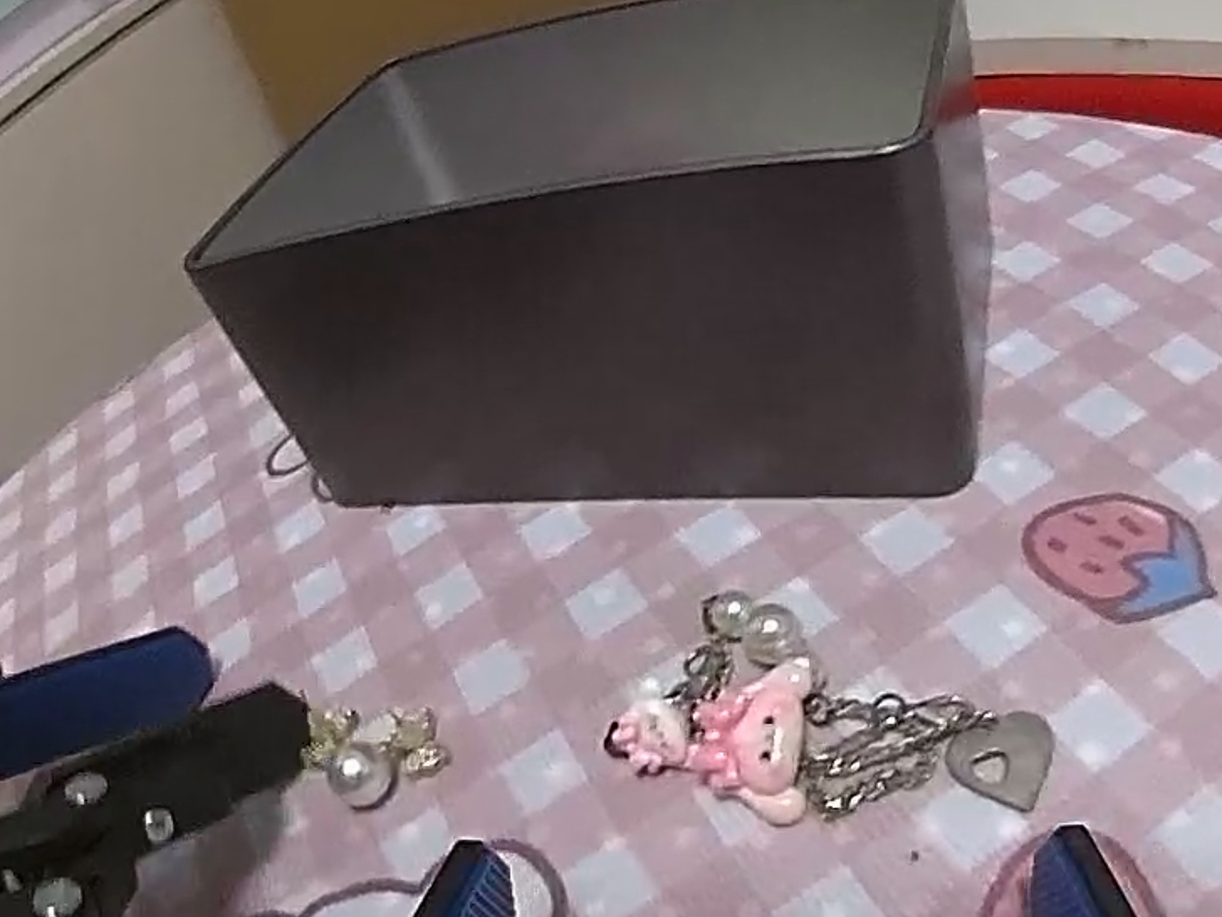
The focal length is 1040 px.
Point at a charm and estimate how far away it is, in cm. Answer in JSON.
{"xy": [746, 754], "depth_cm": 14.9}
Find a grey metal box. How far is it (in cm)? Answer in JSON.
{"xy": [680, 247], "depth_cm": 15.0}
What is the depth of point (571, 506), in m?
0.203
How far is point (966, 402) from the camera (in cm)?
17.2
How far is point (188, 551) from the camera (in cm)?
22.6
